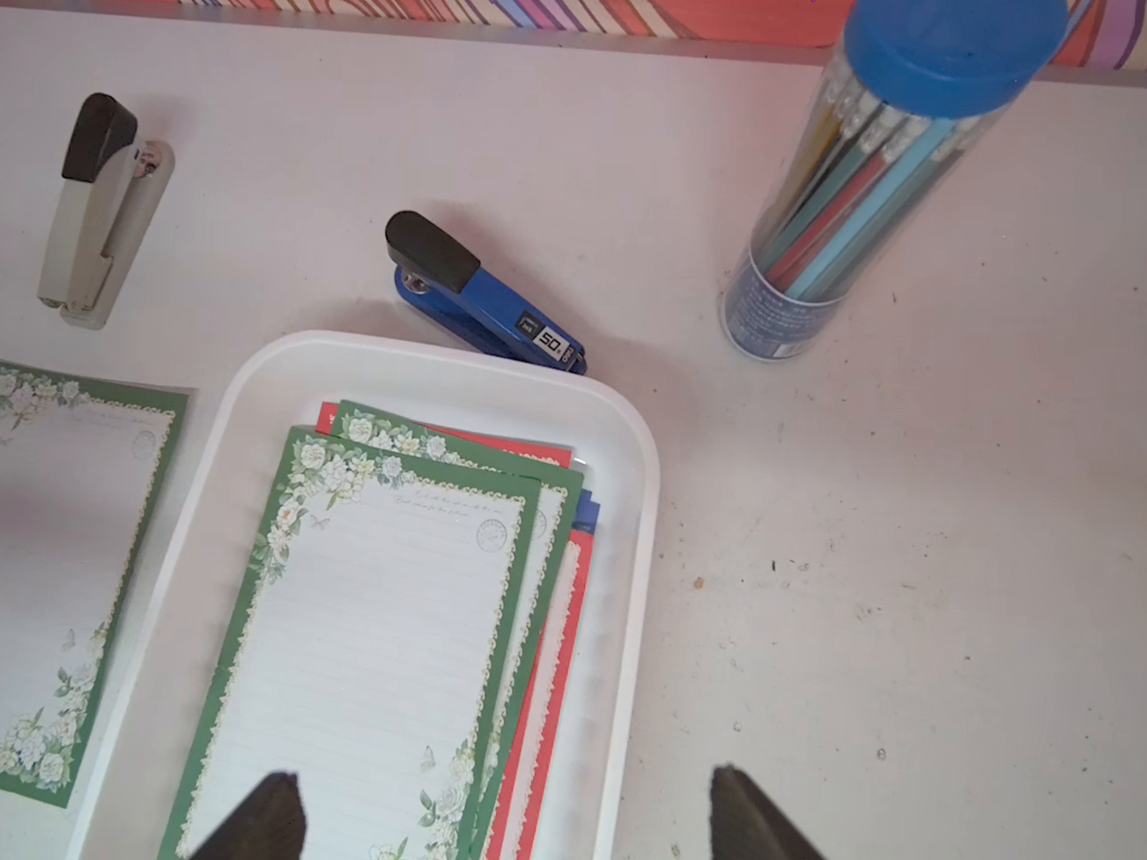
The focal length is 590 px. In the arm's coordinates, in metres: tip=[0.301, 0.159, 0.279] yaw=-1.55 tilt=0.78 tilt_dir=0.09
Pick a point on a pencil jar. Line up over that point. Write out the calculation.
Pencil jar: pixel (958, 14)
Spot straight below the gripper: (545, 710)
Gap right in the image ≈ 0.154 m
Gap up in the image ≈ 0.225 m
Image right, in the arm's axes = (cos(yaw), sin(yaw)) = (cos(-1.55), sin(-1.55)) = (0.021, -1.000)
Image up, in the arm's axes = (-sin(yaw), cos(yaw)) = (1.000, 0.021)
Move = gap right × image right + gap up × image up = 0.154 × (0.021, -1.000) + 0.225 × (1.000, 0.021) = (0.228, -0.149) m
Target = tip + move = (0.301, 0.159) + (0.228, -0.149) = (0.529, 0.010) m
Distance to move = √(0.228² + (-0.149)²) = 0.272 m
Lined up before the move (within 0.02 m)? 0.272 ≥ 0.02, so no
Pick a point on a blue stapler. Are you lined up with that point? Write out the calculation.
Blue stapler: pixel (471, 304)
Spot straight below the gripper: (545, 710)
Gap right in the image ≈ -0.042 m
Gap up in the image ≈ 0.227 m
Image right, in the arm's axes = (cos(yaw), sin(yaw)) = (cos(-1.55), sin(-1.55)) = (0.021, -1.000)
Image up, in the arm's axes = (-sin(yaw), cos(yaw)) = (1.000, 0.021)
Move = gap right × image right + gap up × image up = -0.042 × (0.021, -1.000) + 0.227 × (1.000, 0.021) = (0.226, 0.047) m
Target = tip + move = (0.301, 0.159) + (0.226, 0.047) = (0.527, 0.206) m
Distance to move = √(0.226² + 0.047²) = 0.231 m
Lined up (within 0.02 m)? 0.231 ≥ 0.02, so no
